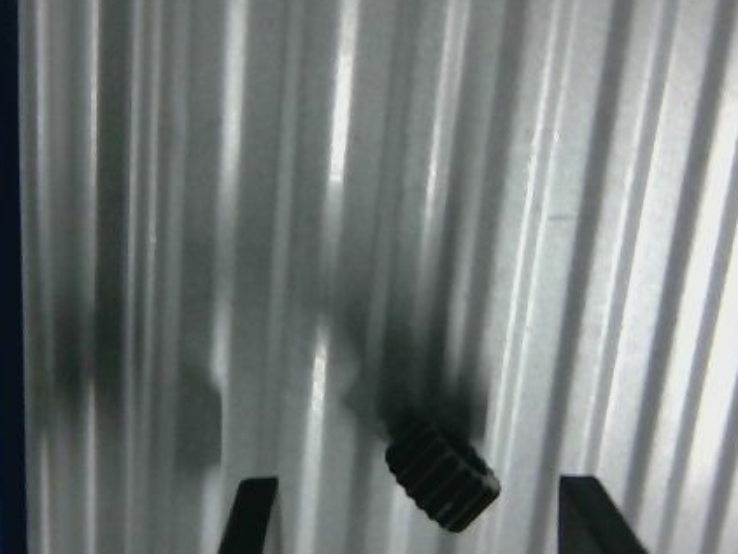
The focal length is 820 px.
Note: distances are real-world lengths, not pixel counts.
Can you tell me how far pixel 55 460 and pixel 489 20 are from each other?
122mm

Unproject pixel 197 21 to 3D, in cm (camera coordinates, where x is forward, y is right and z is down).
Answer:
(14.3, -3.1, -4.6)

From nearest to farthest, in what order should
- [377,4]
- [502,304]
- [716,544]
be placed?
[377,4]
[502,304]
[716,544]

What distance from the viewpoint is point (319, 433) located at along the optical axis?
0.563 feet

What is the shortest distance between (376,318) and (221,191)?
0.04 meters

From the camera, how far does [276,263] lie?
159 millimetres

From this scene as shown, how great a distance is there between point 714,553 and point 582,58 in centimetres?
11.7

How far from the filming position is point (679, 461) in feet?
0.59

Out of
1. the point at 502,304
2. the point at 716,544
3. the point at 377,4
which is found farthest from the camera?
the point at 716,544

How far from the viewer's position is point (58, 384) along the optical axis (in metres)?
0.16

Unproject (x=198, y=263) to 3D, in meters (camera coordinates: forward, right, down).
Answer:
(0.157, -0.033, -0.003)

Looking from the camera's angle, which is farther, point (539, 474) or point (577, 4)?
point (539, 474)

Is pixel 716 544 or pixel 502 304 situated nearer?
pixel 502 304

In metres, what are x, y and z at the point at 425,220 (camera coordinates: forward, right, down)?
(0.159, 0.011, -0.011)

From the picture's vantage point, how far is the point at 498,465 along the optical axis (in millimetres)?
178

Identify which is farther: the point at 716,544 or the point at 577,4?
the point at 716,544

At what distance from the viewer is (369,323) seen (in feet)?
0.54

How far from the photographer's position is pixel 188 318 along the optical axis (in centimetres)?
16.1

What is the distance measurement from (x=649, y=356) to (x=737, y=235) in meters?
0.03

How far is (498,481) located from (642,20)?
0.09 metres

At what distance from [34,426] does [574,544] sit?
0.11 metres

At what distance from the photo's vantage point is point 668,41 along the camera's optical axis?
5.99 inches

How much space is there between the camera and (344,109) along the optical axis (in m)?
0.15
